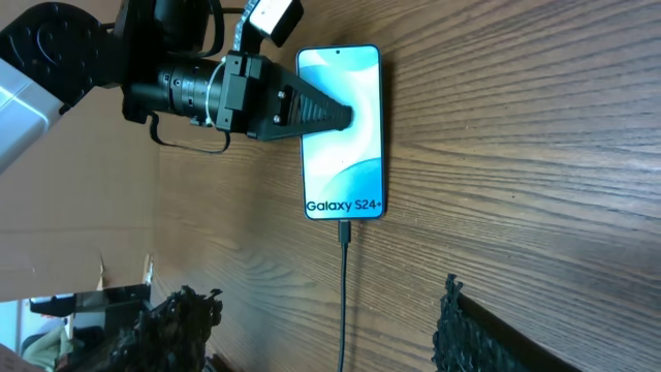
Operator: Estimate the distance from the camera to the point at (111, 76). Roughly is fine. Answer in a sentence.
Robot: In camera coordinates, the point at (111, 76) has a depth of 10 inches.
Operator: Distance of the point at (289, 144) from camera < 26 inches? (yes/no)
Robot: Yes
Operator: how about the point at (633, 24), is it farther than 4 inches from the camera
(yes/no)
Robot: Yes
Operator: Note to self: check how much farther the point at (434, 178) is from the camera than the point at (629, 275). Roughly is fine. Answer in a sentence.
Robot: The front-to-back separation from the point at (629, 275) back to the point at (434, 178) is 4 inches.
